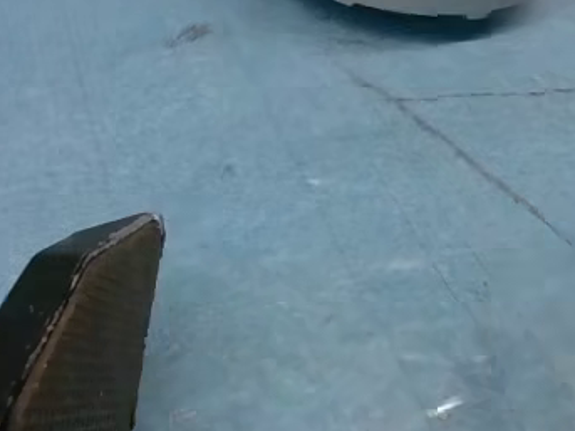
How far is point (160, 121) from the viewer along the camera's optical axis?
0.148 m

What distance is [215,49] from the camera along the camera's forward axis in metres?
0.165

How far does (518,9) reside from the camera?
18.4cm

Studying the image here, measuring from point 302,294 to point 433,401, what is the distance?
29 mm

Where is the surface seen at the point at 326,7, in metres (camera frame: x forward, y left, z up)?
(0.179, -0.011, 0.057)

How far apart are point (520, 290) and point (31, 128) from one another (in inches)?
4.21

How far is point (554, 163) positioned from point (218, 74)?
8.1 centimetres

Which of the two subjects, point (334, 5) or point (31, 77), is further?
point (334, 5)

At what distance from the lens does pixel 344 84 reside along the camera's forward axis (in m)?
0.159

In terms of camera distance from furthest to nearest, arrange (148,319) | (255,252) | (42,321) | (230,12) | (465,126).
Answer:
(230,12), (465,126), (255,252), (148,319), (42,321)

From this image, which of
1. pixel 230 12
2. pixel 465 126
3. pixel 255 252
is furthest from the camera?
pixel 230 12

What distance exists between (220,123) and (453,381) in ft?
0.244

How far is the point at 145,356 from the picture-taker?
11.2cm

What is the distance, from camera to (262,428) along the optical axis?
0.106 metres

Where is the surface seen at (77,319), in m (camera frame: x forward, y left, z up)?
(0.074, 0.023, -0.011)

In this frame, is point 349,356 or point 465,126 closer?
point 349,356

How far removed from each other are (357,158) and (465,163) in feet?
0.079

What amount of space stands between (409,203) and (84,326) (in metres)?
0.078

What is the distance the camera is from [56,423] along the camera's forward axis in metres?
0.068

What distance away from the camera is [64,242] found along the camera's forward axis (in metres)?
0.091

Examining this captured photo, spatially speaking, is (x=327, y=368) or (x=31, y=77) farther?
(x=31, y=77)

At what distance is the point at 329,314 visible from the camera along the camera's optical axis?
0.119 metres

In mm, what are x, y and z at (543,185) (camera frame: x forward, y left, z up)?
(141, -56, 6)
